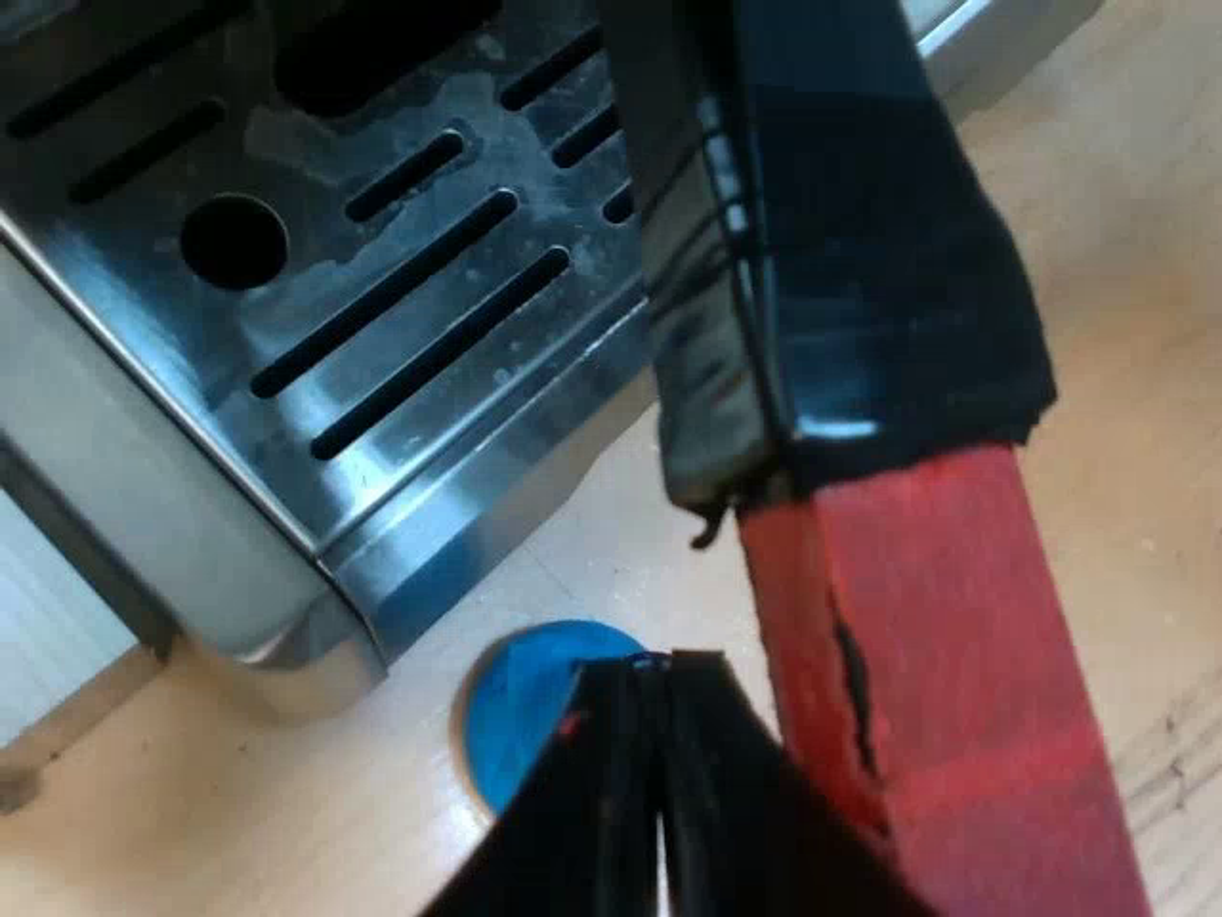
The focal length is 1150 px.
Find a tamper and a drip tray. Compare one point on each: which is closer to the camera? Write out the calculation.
Tamper: at (516, 707), depth ≈ 25.2 cm
Drip tray: at (382, 287), depth ≈ 22.3 cm
Compare the depths: 22.3 < 25.2
Closer: drip tray
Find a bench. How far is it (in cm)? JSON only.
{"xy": [1127, 383], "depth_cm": 34.1}
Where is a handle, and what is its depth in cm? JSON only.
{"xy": [841, 249], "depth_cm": 9.7}
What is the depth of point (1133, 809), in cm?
30.9
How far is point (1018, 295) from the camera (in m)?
0.100
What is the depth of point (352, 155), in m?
0.227
